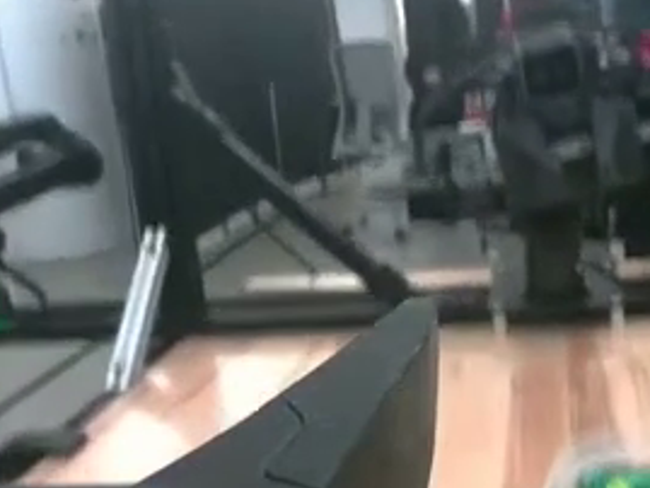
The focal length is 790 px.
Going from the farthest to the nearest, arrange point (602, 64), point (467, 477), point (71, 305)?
1. point (71, 305)
2. point (602, 64)
3. point (467, 477)

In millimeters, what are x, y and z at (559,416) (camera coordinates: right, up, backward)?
(164, -122, -539)

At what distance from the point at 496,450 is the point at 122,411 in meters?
0.303

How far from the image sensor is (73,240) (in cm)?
438.9

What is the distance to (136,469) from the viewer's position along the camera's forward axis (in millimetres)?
567

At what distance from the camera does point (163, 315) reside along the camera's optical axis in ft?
2.585

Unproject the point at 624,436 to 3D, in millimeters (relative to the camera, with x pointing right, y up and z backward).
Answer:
(197, -128, -499)

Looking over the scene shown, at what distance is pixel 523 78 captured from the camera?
53.9 centimetres

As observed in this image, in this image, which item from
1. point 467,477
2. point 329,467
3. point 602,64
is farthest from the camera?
point 602,64

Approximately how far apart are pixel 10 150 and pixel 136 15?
271 millimetres

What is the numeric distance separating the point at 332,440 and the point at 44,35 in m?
4.609

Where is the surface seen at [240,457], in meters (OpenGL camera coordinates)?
(-0.006, -0.017, -0.067)

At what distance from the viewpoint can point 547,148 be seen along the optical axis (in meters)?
0.528

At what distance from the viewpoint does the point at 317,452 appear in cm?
6.7

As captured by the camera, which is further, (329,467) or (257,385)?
(257,385)

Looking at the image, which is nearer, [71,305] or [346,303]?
[346,303]

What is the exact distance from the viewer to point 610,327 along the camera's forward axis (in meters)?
0.676

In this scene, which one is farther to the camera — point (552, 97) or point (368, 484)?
point (552, 97)

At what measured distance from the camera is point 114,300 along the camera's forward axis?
34.70 inches

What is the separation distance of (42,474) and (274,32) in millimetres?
4272

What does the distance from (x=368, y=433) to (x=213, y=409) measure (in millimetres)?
586

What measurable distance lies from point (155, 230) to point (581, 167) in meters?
0.414

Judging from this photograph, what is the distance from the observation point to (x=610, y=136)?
1.644 ft
